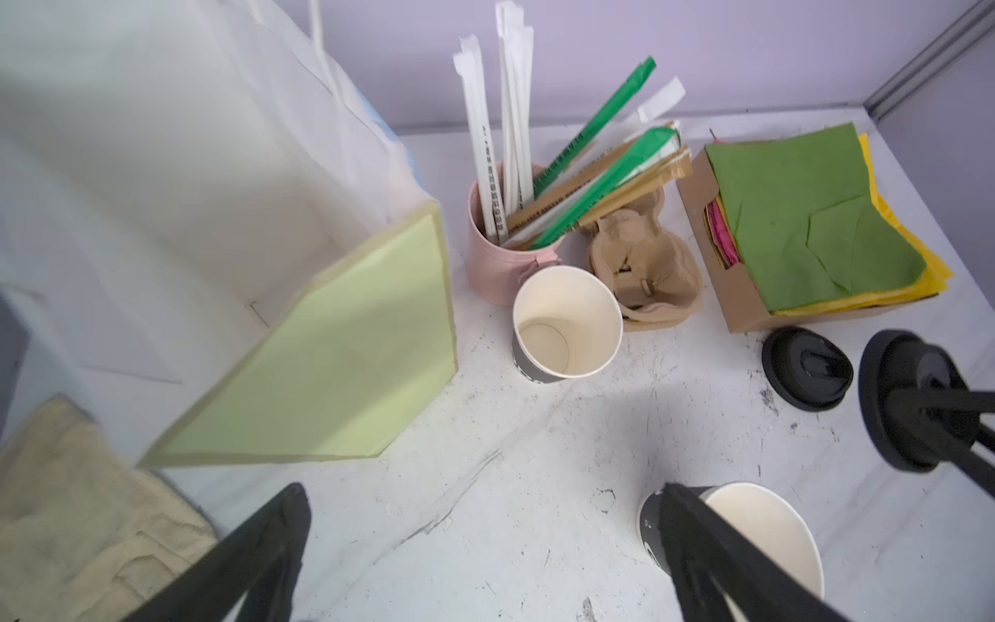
Question: Turning the picture a quarter turn counterclockwise, is the lid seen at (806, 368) then below or above the smooth pink cup?
Answer: above

Question: If you rotated this photo by 180 degrees, would the lid be the higher of the two, compared with the smooth pink cup?
Answer: yes

Question: Once the photo is flipped left to right, which side of the frame holds the lid, left or right?
Answer: left

